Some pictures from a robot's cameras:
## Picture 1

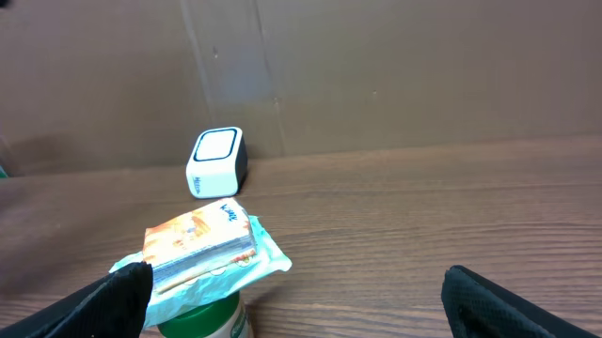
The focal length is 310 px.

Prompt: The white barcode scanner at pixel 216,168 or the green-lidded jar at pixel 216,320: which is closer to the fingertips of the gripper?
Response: green-lidded jar

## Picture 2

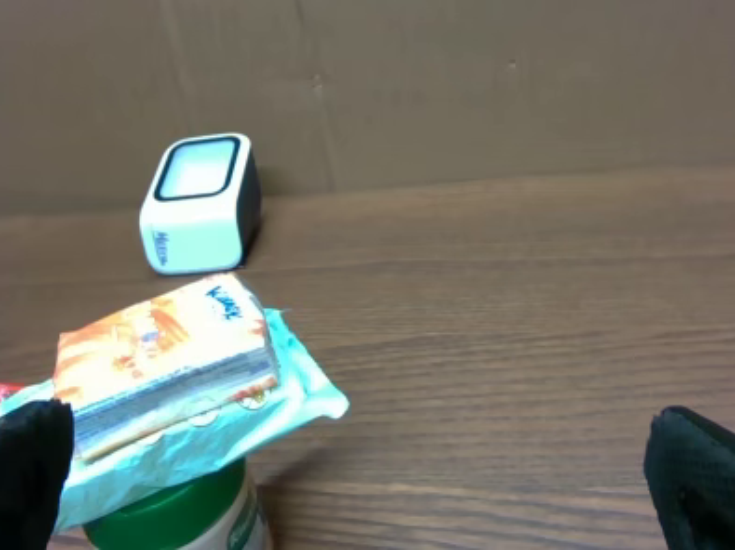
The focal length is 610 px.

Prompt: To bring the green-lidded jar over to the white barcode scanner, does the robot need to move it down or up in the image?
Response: up

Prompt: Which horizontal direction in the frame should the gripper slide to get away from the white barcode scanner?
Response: right

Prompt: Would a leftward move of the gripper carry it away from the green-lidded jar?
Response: no

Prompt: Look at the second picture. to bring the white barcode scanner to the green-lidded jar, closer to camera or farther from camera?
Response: closer

